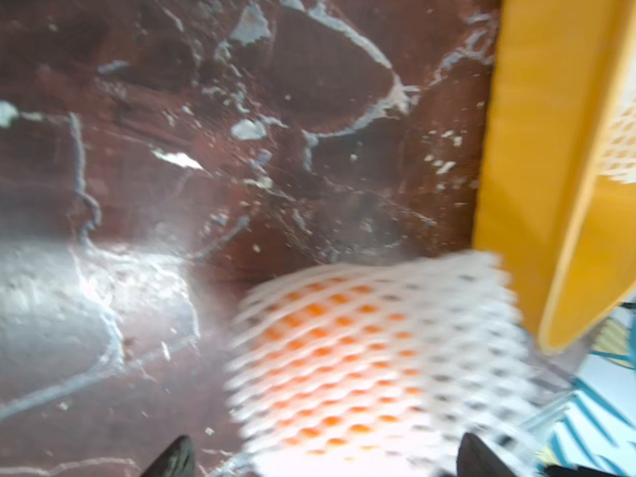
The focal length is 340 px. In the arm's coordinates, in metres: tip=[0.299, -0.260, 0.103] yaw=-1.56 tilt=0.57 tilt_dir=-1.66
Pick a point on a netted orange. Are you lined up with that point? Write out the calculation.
Netted orange: at (365, 369)
Going straight down, the gripper lands at: (275, 369)
Gap right in the image: about 0.023 m
Gap up in the image: about 0.005 m
Image right, in the arm's axes = (cos(yaw), sin(yaw)) = (cos(-1.56), sin(-1.56)) = (0.011, -1.000)
Image up, in the arm's axes = (-sin(yaw), cos(yaw)) = (1.000, 0.011)
Move = gap right * image right + gap up * image up = 0.023 * (0.011, -1.000) + 0.005 * (1.000, 0.011) = (0.005, -0.023) m
Goal = tip + move = (0.299, -0.260) + (0.005, -0.023) = (0.304, -0.283) m
Length of the move = sqrt(0.005^2 + (-0.023)^2) = 0.024 m
Lined up (within 0.02 m)? 0.024 >= 0.02, so no
